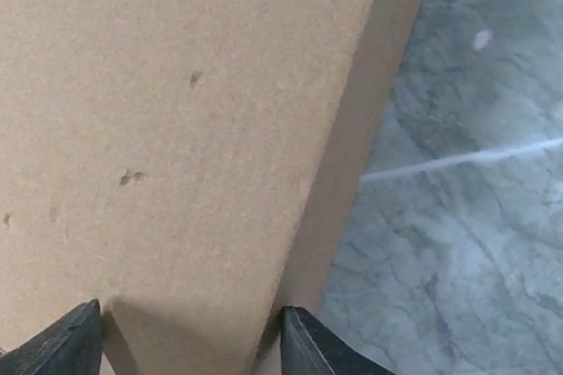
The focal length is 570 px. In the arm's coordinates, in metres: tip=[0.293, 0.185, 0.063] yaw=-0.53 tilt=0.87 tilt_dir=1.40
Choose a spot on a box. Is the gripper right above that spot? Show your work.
Box: at (76, 121)
Where the gripper would land: (192, 319)
Gap right in the picture ≈ -0.029 m
Gap up in the picture ≈ 0.051 m
Picture right, in the arm's axes = (cos(yaw), sin(yaw)) = (cos(-0.53), sin(-0.53)) = (0.863, -0.506)
Picture up, in the arm's axes = (-sin(yaw), cos(yaw)) = (0.506, 0.863)
Move = gap right · picture right + gap up · picture up = -0.029 · (0.863, -0.506) + 0.051 · (0.506, 0.863) = (0.001, 0.059) m
Goal = tip + move = (0.293, 0.185) + (0.001, 0.059) = (0.294, 0.244) m
Length of the move = √(0.001² + 0.059²) = 0.059 m
Lined up (within 0.02 m)? 0.059 ≥ 0.02, so no
